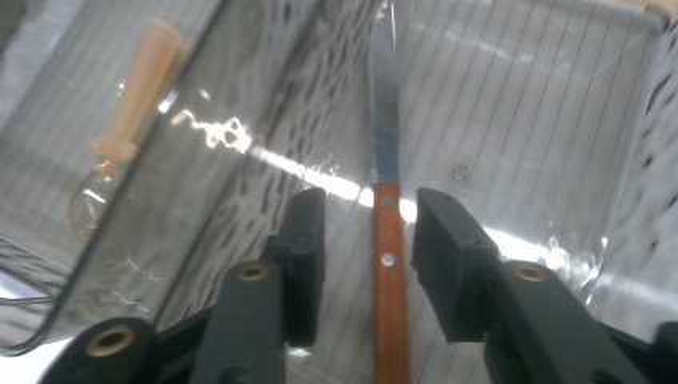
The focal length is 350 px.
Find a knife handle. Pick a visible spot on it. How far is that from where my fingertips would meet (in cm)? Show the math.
Where the fingertips would meet: at (365, 212), depth ≈ 11.2 cm
Knife handle: at (392, 338), depth ≈ 13.9 cm
Forward = object depth - fingertip depth = 13.9 - 11.2 = 2.7 cm
Right of the fingertips ≈ 1.3 cm
Down from the fingertips ≈ 5.2 cm
Straight-line distance = √(forward² + right² + down²) = √(2.7² + 1.3² + 5.2²) = 6.0 cm
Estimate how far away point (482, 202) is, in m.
0.176
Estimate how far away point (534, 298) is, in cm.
6.2
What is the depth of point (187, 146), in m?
0.134
